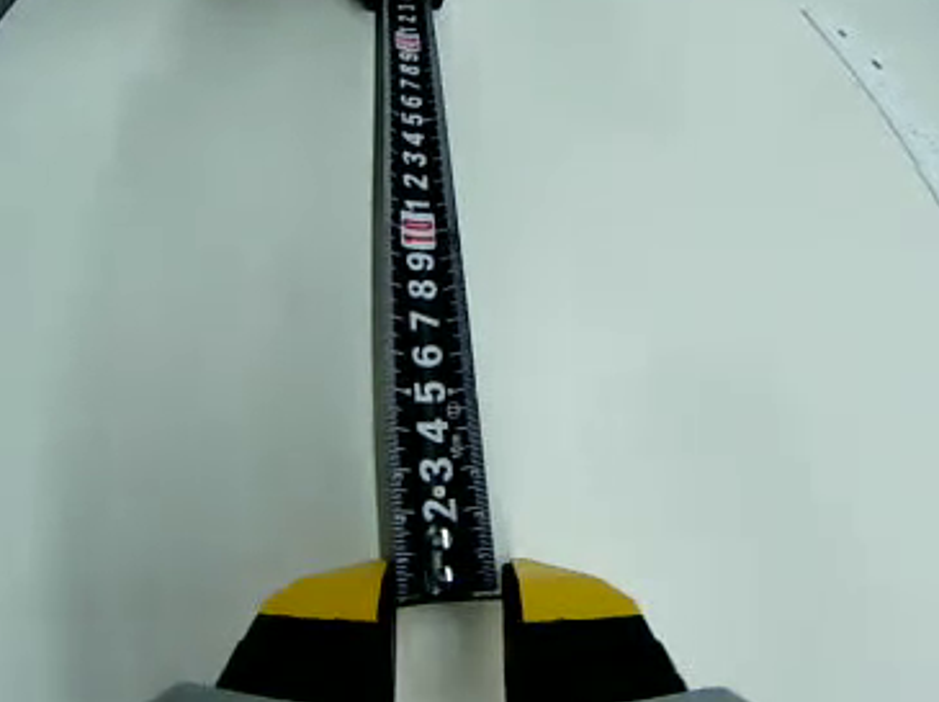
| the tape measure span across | 25 mm. |
